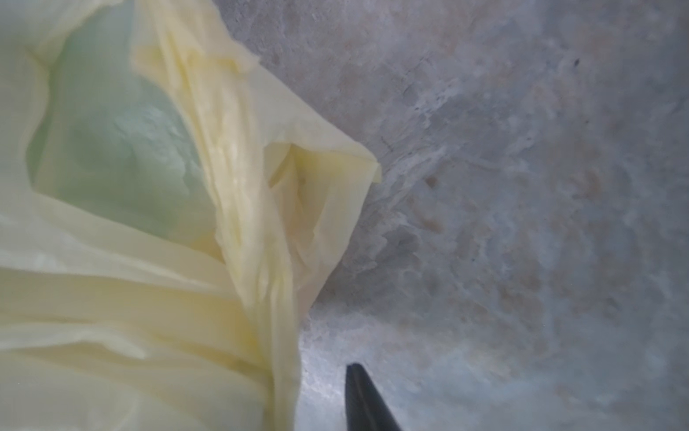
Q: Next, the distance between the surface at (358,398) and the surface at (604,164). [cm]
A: 12.2 cm
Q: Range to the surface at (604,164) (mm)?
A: 127 mm
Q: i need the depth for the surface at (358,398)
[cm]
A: 7.9 cm
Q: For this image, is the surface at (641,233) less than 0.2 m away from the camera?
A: Yes
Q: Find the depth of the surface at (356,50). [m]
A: 0.134 m
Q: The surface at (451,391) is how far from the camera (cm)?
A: 13.6 cm
